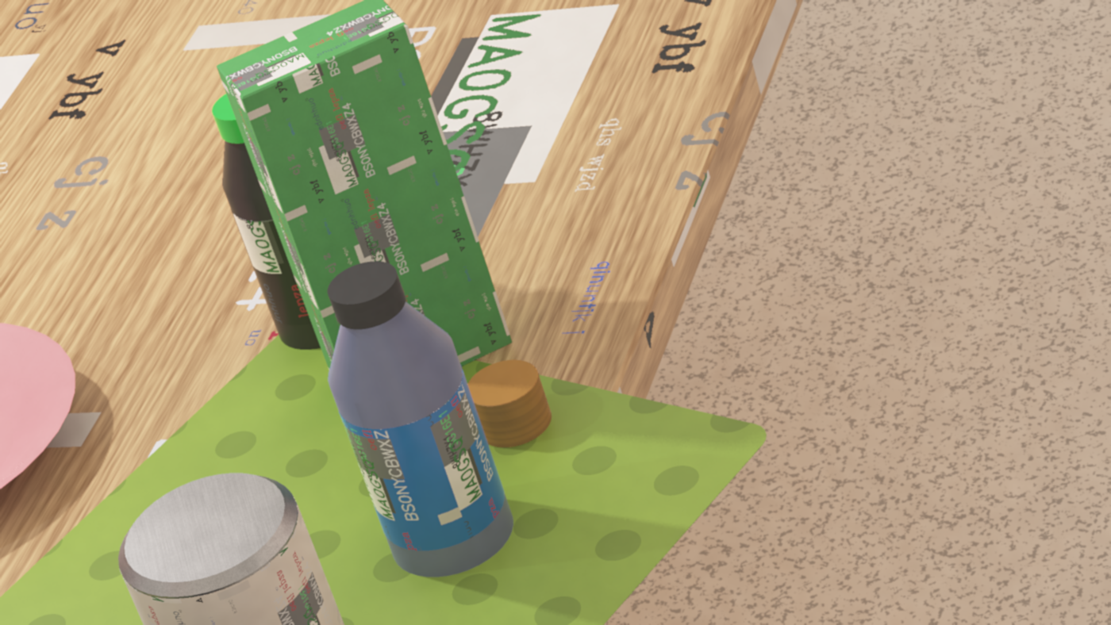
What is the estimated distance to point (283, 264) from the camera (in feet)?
5.036

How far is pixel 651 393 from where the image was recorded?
2541 millimetres

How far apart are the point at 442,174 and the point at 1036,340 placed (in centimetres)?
108.6

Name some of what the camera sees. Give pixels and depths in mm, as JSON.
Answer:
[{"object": "box", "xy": [363, 171], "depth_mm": 1450}]

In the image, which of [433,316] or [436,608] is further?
[433,316]

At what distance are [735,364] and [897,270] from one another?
159mm

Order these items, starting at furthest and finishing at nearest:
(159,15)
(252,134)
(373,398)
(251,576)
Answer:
(159,15)
(252,134)
(373,398)
(251,576)

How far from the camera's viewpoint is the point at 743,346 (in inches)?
100.77

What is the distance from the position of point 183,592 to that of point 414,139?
0.287 metres

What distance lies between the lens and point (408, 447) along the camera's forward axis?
135.3cm

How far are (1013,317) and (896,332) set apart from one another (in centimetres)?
9.2

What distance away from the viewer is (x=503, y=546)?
4.589ft

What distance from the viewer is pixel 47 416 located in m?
1.549

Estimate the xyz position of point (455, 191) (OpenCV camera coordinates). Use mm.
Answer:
(-46, -55, 1474)

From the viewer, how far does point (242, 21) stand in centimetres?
186.2

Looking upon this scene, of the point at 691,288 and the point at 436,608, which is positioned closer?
the point at 436,608

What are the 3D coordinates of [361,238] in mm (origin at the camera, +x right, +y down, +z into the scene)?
(-88, -34, 1465)

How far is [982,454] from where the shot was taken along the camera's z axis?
2.372 metres
